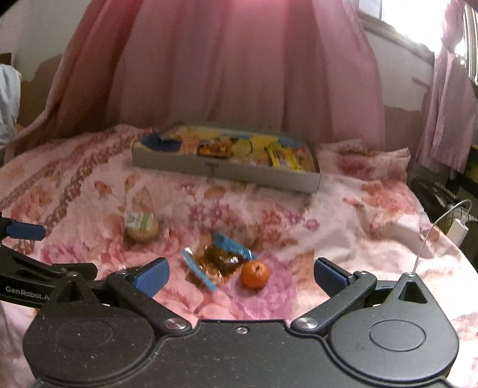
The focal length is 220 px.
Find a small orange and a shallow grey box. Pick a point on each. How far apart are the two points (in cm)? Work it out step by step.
Small orange: pixel (254, 274), depth ~ 26.6 cm
Shallow grey box: pixel (227, 172), depth ~ 37.1 cm
Difference across the image ~ 14.5 cm
Depth difference = 37.1 - 26.6 = 10.5 cm
Total distance = sqrt(difference across the image**2 + depth difference**2) = sqrt(14.5**2 + 10.5**2) = 17.9 cm
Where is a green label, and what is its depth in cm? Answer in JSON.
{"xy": [142, 226], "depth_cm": 29.6}
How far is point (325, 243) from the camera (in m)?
0.317
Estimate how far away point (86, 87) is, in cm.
50.9
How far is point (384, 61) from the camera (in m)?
0.520
